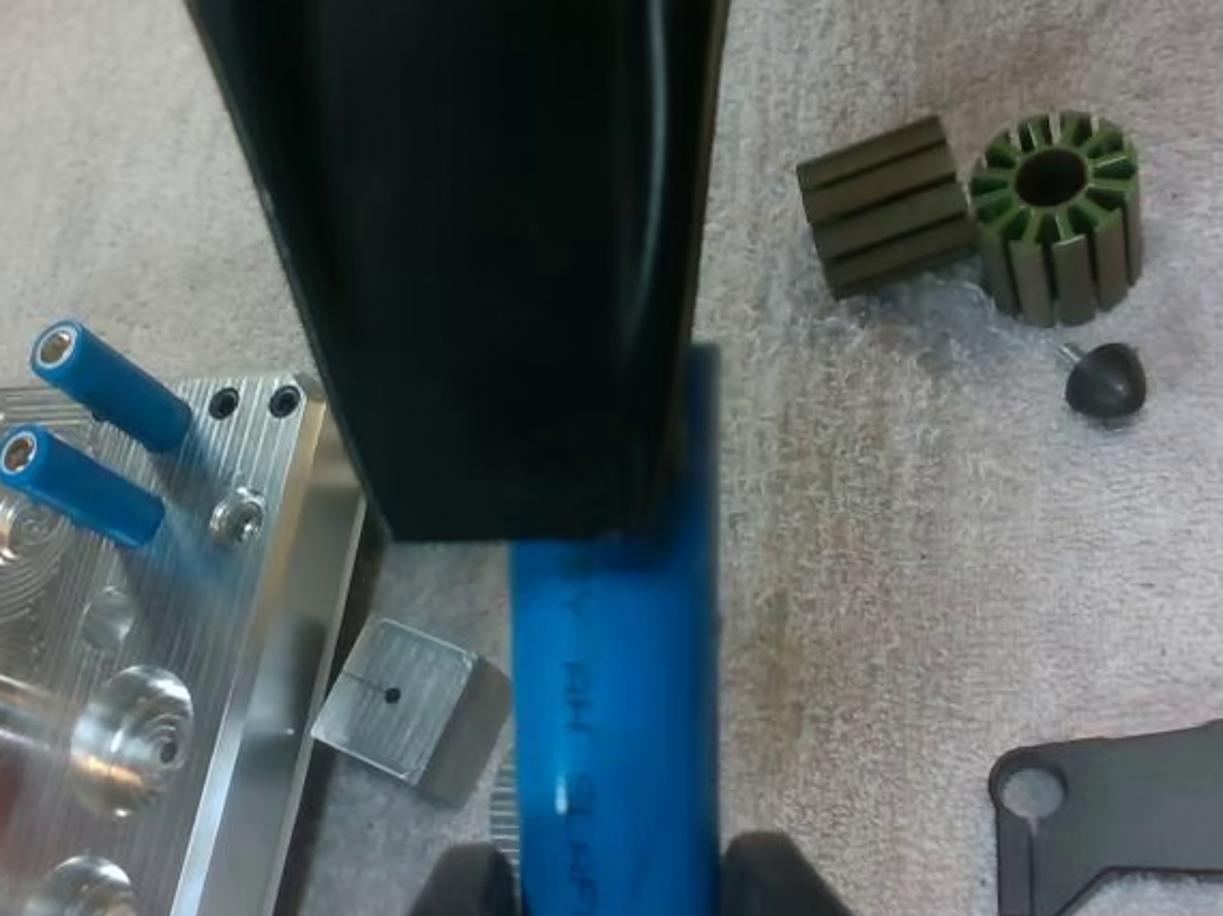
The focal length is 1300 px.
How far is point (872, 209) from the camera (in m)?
0.354
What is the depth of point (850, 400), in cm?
37.1
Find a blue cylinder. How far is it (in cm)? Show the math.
Pixel: (71, 355)
Edge pixels: (40, 337), (185, 434)
Apparent size = √((185 − 40)² + (434 − 337)²) = 174 px
True size ≈ 4.8 cm
Depth = focal length × true size ÷ apparent size = 1300 × 4.8 ÷ 174 = 35.9 cm
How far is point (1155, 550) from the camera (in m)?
0.323
